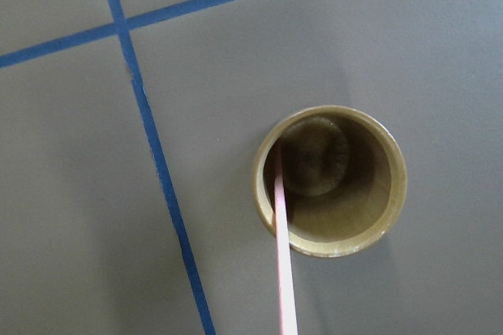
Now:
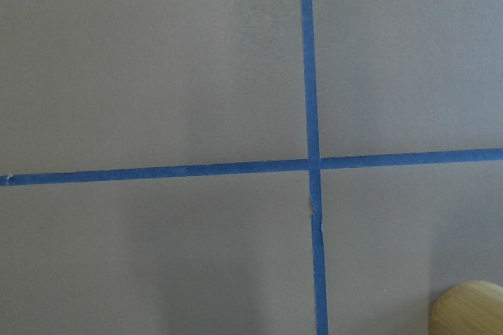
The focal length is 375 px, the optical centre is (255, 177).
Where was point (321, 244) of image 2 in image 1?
[148, 107]
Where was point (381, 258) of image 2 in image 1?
[208, 108]
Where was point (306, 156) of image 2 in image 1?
[111, 20]
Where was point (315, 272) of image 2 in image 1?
[149, 137]
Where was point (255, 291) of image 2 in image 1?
[97, 168]
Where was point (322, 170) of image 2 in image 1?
[130, 31]
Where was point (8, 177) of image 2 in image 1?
out of view
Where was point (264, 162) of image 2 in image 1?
[71, 36]
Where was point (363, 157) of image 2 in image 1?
[168, 8]
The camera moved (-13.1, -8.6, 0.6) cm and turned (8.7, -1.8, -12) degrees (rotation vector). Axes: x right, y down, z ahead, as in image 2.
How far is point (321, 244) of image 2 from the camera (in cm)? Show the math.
Match in image 1: (148, 107)
Lens distortion: small
Without the rotation = (148, 107) rotated by (-8.7, 1.8, 12) degrees = (173, 146)
Parallax in x = 173 - 321 = -148 px
Pixels from centre = 173 - 255 = -82 px
Depth = (focal length * move right - pixels from centre * move ahead) / parallax = (375 * (-13.1) - (-82) * 0.6) / (-148) = (-4912.5 - (-49.2)) / (-148) = -4863.3 / (-148) = 32.9 cm
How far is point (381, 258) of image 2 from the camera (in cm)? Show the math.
Match in image 1: (208, 108)
Lens distortion: small
Without the rotation = (208, 108) rotated by (-8.7, 1.8, 12) degrees = (230, 159)
Parallax in x = 230 - 381 = -151 px
Pixels from centre = 230 - 255 = -25 px
Depth = (focal length * move right - pixels from centre * move ahead) / parallax = (375 * (-13.1) - (-25) * 0.6) / (-151) = (-4912.5 - (-15)) / (-151) = -4897.5 / (-151) = 32.4 cm
